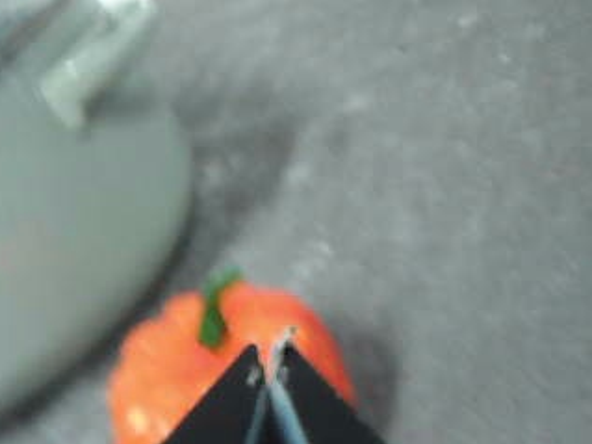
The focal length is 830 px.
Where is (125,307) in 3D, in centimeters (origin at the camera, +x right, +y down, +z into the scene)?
(-7.7, 3.8, 37.5)

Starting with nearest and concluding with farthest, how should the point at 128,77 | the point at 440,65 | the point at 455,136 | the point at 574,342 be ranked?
the point at 574,342 → the point at 128,77 → the point at 455,136 → the point at 440,65

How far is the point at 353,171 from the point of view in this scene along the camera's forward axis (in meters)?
0.423

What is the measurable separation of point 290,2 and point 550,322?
421mm

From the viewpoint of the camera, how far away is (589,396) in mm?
265

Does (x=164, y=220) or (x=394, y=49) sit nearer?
(x=164, y=220)

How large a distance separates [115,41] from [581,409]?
0.721 feet

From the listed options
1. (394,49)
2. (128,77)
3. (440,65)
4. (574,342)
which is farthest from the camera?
(394,49)

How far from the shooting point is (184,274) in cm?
41.5

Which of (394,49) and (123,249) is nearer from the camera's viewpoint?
(123,249)

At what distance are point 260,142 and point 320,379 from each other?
0.385m

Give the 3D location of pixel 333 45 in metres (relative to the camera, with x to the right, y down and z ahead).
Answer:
(0.025, -0.118, 0.557)

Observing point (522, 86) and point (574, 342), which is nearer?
point (574, 342)

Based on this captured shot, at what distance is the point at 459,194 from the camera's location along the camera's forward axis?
0.373m

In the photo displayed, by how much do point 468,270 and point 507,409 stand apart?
0.072 meters

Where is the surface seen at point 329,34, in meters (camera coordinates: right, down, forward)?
(0.023, -0.129, 0.574)

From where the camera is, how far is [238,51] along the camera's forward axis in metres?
0.619

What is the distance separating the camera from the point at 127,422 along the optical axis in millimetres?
269

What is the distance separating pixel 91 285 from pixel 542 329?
7.23 inches

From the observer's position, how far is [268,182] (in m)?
0.451

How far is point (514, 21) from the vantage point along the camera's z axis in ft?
1.553

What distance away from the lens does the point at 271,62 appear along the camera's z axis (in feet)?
1.893

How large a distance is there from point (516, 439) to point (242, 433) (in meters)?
0.185
